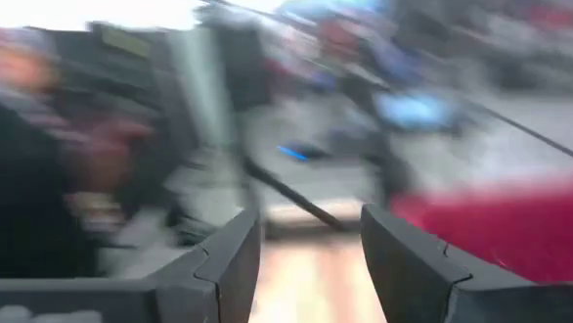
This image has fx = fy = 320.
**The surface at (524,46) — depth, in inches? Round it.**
119in

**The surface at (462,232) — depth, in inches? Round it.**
22in

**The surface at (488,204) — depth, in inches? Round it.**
21in

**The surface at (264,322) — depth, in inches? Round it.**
24in

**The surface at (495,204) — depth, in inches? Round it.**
21in

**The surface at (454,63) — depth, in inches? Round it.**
123in

